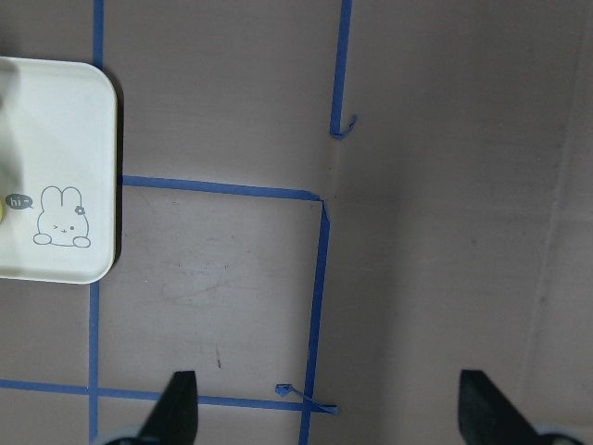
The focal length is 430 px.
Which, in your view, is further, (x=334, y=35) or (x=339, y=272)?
(x=339, y=272)

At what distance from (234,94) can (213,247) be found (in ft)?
0.523

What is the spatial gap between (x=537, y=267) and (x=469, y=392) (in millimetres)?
386

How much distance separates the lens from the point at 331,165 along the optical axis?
444 mm

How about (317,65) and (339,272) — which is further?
(339,272)

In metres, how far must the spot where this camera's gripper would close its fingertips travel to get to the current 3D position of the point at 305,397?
0.354

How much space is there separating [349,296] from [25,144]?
371mm

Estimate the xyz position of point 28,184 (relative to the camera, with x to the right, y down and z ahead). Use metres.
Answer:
(-0.279, -0.042, 0.442)

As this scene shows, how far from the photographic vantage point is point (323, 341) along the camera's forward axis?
0.476 metres

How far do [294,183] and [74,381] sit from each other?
13.03 inches

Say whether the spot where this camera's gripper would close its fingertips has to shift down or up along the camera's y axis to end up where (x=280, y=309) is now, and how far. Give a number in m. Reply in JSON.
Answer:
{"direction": "down", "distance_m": 0.035}

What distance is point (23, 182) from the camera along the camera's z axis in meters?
0.442

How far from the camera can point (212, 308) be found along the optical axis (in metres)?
0.468

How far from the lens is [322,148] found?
442 millimetres

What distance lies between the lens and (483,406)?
12.8 cm

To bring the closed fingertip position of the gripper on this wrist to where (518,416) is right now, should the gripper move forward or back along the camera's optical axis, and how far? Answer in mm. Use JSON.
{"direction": "back", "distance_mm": 45}

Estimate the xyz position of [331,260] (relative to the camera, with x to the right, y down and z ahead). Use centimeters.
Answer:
(3.5, 3.8, 46.1)

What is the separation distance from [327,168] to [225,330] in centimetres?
20.8

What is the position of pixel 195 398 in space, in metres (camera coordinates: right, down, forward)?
(-0.034, 0.058, 0.142)

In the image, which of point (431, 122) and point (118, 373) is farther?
point (118, 373)

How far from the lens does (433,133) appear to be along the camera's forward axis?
0.440 metres

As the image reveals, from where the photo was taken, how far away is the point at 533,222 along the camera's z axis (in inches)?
17.98

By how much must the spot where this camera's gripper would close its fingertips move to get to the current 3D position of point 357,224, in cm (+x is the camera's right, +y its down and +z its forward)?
(4.9, -5.7, 29.5)

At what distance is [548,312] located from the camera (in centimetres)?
47.4
